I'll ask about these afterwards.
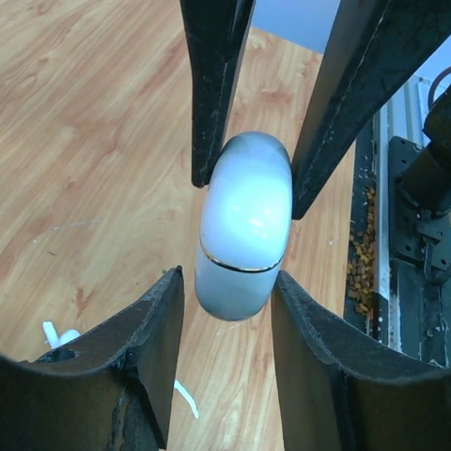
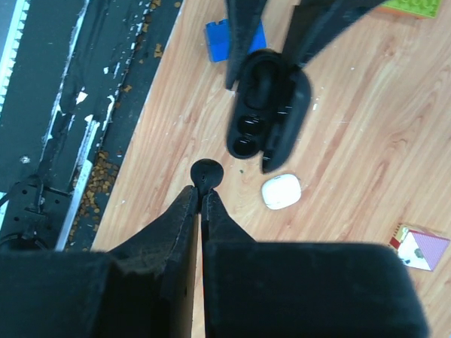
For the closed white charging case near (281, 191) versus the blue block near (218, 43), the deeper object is the closed white charging case.
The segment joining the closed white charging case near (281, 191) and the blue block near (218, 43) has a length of 0.213 meters.
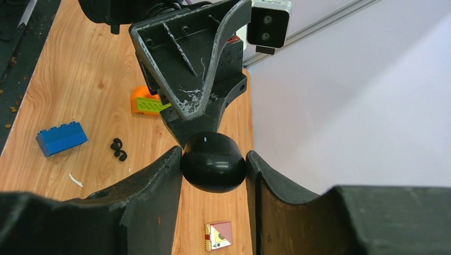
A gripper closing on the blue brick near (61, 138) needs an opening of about 0.042 meters.
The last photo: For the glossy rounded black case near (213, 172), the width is 0.037 meters.
